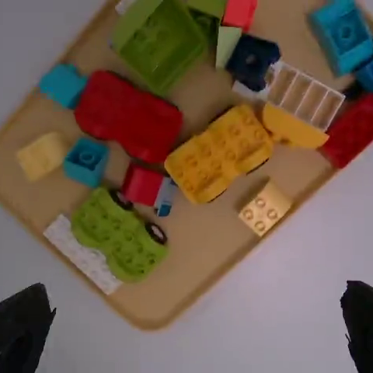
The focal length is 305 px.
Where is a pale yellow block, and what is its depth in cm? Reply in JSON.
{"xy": [265, 208], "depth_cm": 29.2}
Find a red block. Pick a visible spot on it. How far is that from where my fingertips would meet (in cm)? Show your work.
Where the fingertips would meet: pixel (198, 299), depth ≈ 9.5 cm
Red block: pixel (358, 129), depth ≈ 27.5 cm
Forward = object depth - fingertip depth = 27.5 - 9.5 = 18.0 cm
Right of the fingertips ≈ 14.8 cm
Down from the fingertips ≈ -8.9 cm
Straight-line distance = √(forward² + right² + down²) = √(18.0² + 14.8² + (-8.9)²) = 24.9 cm
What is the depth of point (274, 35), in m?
0.284
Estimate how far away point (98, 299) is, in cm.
34.0
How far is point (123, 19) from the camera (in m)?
0.237
